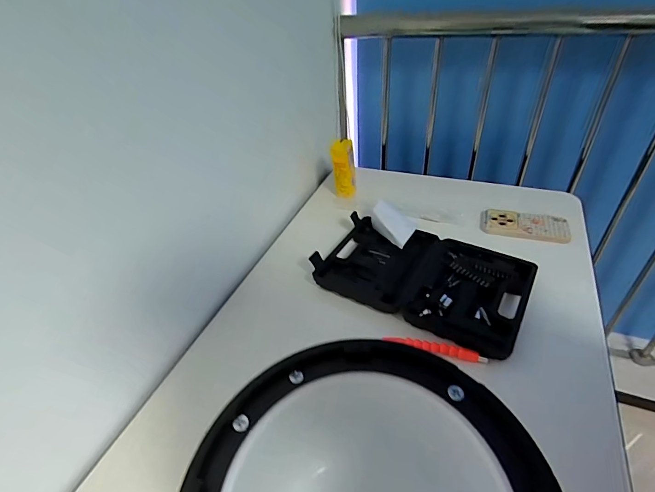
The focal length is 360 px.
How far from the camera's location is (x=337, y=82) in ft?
3.275

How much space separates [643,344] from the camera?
3.902ft

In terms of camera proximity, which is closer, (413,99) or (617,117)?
(617,117)

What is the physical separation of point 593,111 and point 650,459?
43.27 inches

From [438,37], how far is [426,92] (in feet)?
0.756

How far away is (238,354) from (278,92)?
0.590 meters

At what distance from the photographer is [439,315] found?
0.573 meters

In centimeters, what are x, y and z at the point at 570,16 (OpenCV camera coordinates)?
(50.9, -48.0, 76.4)

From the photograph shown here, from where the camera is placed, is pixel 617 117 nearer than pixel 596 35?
No

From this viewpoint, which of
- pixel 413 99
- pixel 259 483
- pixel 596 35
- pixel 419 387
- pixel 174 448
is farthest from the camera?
pixel 413 99

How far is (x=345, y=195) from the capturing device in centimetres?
89.2

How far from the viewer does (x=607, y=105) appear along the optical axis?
0.823 metres

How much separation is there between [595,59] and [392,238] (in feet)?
1.868

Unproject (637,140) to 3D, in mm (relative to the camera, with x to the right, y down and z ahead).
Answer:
(732, -248, 860)

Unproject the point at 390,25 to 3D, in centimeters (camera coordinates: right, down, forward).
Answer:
(14.1, -49.3, 81.4)

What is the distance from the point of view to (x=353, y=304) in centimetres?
62.2

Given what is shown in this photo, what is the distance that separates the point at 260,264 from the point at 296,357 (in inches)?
21.08

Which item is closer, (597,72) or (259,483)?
(259,483)

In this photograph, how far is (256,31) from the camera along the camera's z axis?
687 millimetres

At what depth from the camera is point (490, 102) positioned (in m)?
0.926

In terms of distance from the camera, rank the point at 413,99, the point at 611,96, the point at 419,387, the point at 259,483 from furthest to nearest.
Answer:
1. the point at 413,99
2. the point at 611,96
3. the point at 259,483
4. the point at 419,387

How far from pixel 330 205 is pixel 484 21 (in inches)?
20.85

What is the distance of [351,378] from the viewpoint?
17.1 centimetres
